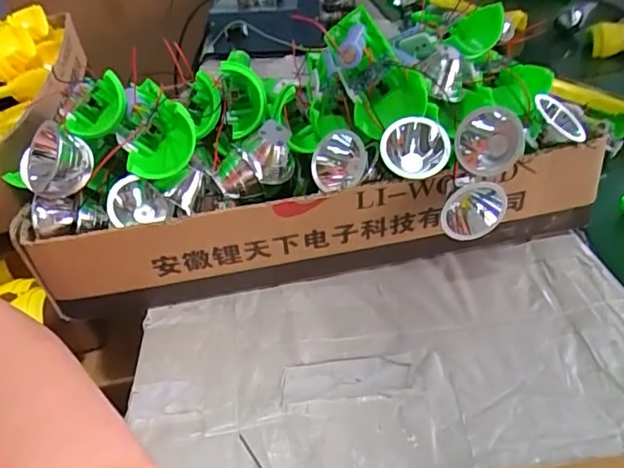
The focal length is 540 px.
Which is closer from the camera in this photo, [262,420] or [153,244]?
[262,420]

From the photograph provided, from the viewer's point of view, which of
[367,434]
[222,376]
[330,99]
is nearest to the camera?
[367,434]

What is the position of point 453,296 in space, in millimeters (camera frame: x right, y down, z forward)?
(100, 44, 379)

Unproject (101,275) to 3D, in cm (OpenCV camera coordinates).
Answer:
(-14.3, 2.8, 36.5)

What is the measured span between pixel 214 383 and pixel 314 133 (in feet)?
0.655

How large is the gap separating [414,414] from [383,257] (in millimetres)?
133

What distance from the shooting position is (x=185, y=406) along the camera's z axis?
0.322 meters

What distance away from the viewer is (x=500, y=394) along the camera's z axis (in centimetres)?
31.2

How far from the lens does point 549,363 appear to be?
0.328m

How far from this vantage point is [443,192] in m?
0.369

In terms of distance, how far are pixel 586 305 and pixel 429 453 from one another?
0.530 feet

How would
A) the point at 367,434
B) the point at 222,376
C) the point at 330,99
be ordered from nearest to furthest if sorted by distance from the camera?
the point at 367,434 < the point at 222,376 < the point at 330,99

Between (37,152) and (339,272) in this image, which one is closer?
(37,152)

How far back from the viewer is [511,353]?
1.095ft

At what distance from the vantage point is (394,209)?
373 millimetres

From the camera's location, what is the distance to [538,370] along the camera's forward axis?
0.325 m

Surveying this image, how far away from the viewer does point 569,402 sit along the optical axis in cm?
30.3

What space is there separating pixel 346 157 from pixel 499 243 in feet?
0.475

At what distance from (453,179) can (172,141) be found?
19.5 centimetres

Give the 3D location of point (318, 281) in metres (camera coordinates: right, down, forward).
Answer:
(0.005, 0.036, 0.407)

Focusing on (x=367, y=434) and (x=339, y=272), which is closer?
(x=367, y=434)

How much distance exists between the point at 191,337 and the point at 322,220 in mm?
122

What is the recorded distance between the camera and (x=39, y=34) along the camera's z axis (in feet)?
2.217
